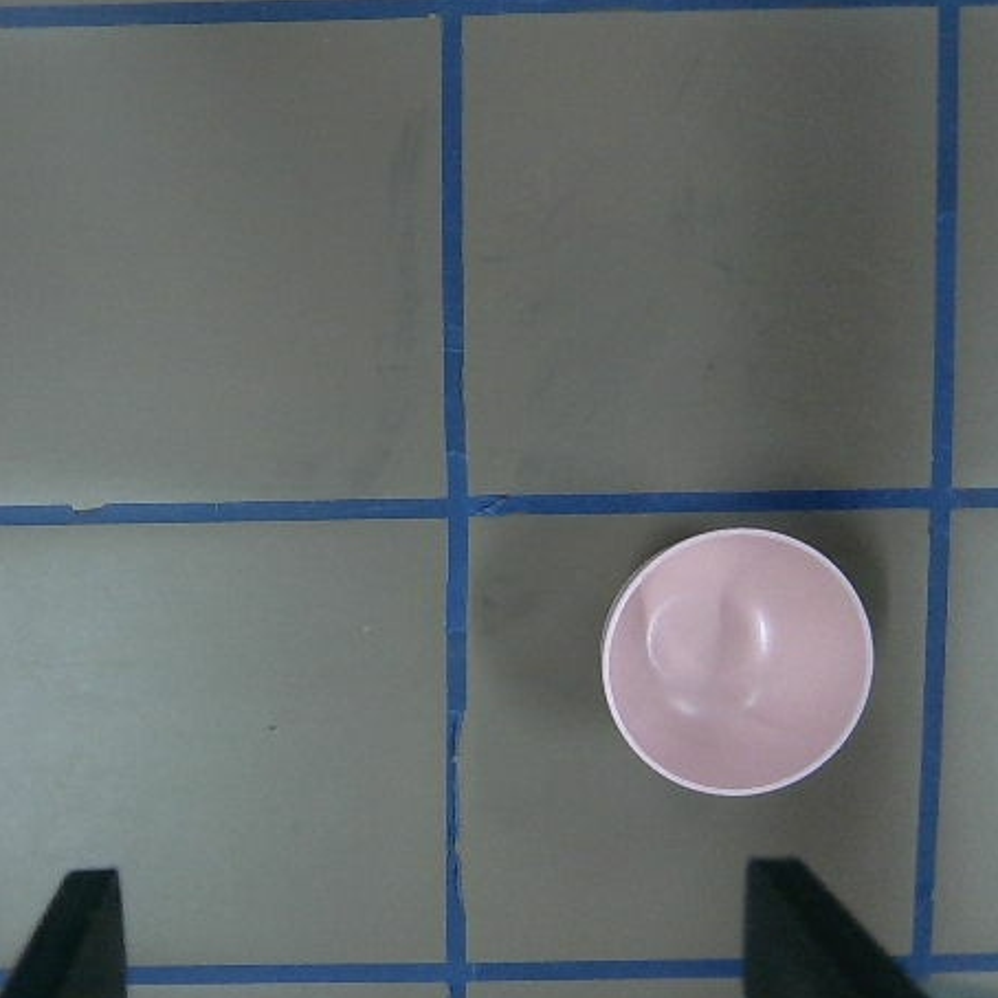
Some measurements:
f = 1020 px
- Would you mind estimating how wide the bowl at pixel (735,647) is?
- 11.8 cm.
